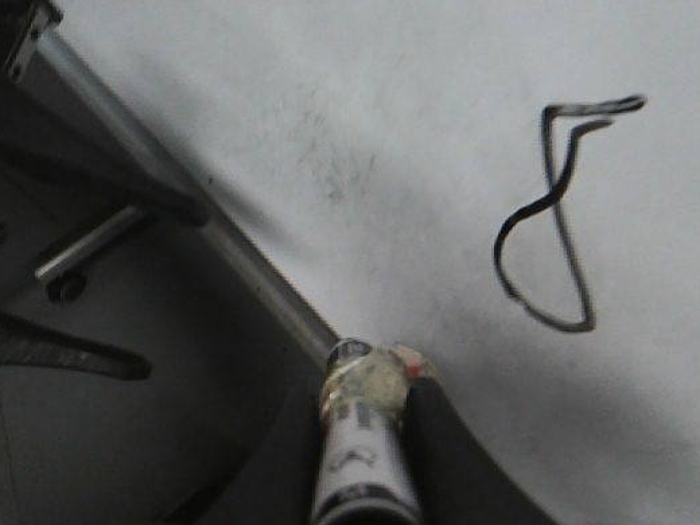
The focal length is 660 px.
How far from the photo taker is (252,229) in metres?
0.311

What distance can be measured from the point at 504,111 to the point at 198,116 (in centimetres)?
16.5

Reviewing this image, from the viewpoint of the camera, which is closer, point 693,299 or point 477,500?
point 477,500

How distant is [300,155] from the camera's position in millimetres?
279

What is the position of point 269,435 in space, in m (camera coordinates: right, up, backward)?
(-0.011, -0.025, -0.094)

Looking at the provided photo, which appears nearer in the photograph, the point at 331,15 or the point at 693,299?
the point at 693,299

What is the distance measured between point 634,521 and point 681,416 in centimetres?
4.1

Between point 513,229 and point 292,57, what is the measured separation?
0.118 meters

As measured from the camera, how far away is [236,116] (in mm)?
302

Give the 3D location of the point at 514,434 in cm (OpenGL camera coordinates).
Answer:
(5.9, -6.1, -23.7)

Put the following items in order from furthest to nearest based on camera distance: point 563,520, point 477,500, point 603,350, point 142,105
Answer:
point 142,105 > point 563,520 > point 603,350 > point 477,500

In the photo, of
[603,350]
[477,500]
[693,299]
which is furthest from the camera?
[603,350]

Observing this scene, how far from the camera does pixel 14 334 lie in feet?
0.583

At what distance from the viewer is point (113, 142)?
0.369 m

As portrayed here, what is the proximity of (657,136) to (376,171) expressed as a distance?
0.102 m

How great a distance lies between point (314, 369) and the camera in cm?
29.5

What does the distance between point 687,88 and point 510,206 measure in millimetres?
63

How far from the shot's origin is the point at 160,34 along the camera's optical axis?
0.328m

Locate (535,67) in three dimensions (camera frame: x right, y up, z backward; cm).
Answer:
(5.8, 6.1, -20.5)

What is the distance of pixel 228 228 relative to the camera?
322 mm

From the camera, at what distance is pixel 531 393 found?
9.03 inches

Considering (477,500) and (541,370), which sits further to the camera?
(541,370)

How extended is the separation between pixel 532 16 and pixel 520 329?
10.1 centimetres
